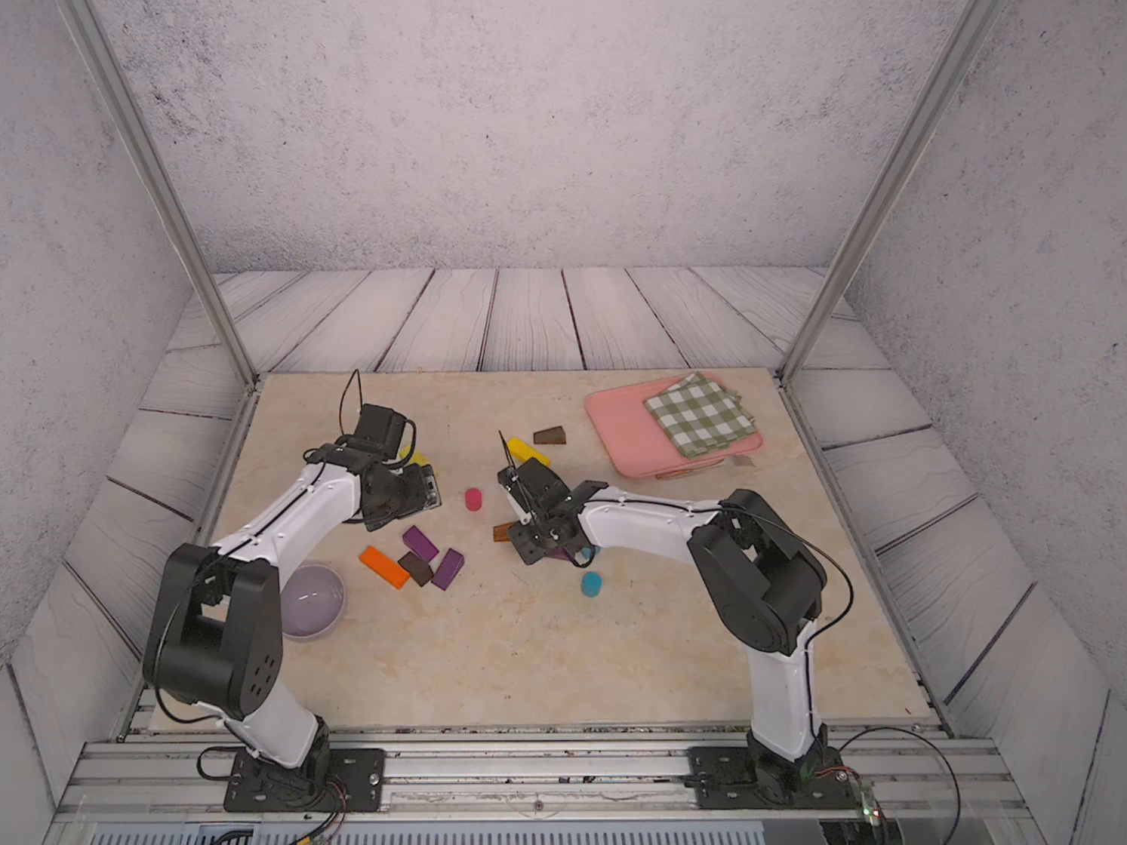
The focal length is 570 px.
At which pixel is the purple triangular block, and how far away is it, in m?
(417, 542), 0.973 m
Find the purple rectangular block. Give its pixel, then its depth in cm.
(451, 566), 93.6 cm
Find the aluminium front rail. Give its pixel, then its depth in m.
(923, 782), 0.755 m
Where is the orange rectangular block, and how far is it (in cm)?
(372, 557), 96.0 cm
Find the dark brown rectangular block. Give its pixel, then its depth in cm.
(418, 570), 93.2 cm
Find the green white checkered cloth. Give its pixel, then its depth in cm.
(701, 416), 113.9 cm
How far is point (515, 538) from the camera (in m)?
0.88
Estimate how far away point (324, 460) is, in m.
0.65
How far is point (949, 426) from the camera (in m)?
0.84
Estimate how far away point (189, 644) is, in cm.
46.0
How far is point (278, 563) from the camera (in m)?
0.49
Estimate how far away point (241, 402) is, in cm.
125.4
